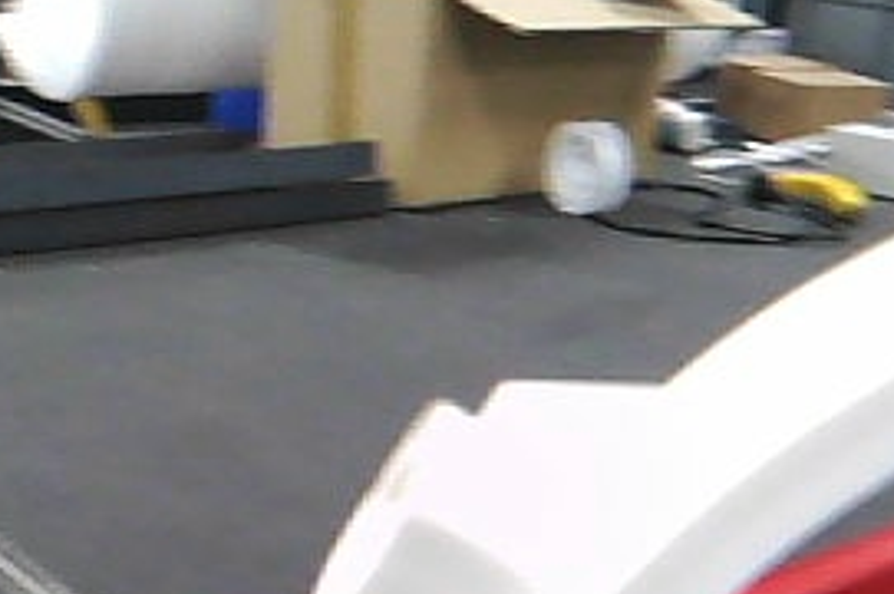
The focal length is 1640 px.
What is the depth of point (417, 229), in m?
1.70
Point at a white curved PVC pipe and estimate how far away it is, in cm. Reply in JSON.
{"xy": [549, 539], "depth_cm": 10.1}
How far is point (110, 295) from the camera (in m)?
1.42
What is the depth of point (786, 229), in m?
1.79
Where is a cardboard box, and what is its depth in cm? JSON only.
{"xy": [776, 94], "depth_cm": 219.2}
